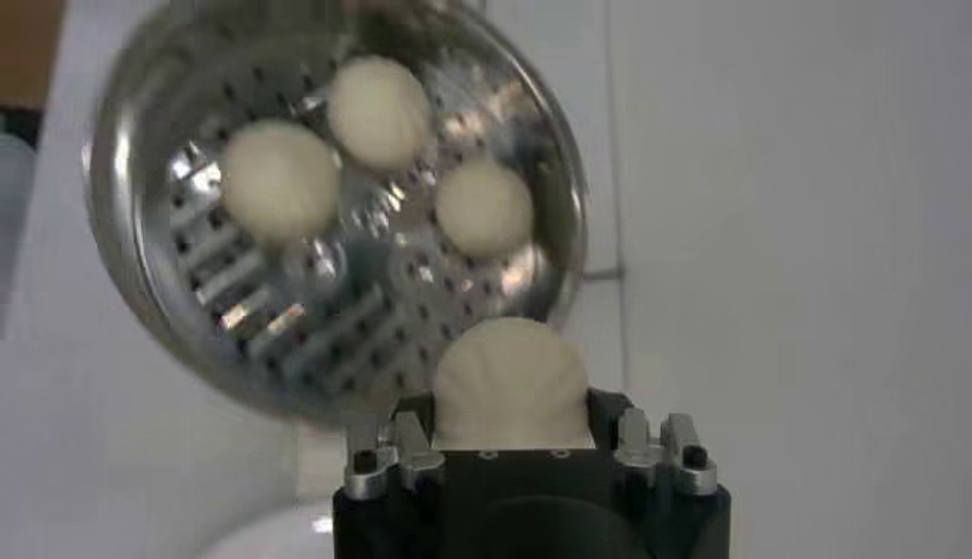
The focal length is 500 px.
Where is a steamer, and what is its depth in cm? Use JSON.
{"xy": [327, 198], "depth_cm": 33.1}
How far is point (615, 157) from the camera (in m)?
0.652
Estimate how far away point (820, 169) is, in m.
0.414
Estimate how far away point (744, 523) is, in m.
0.455
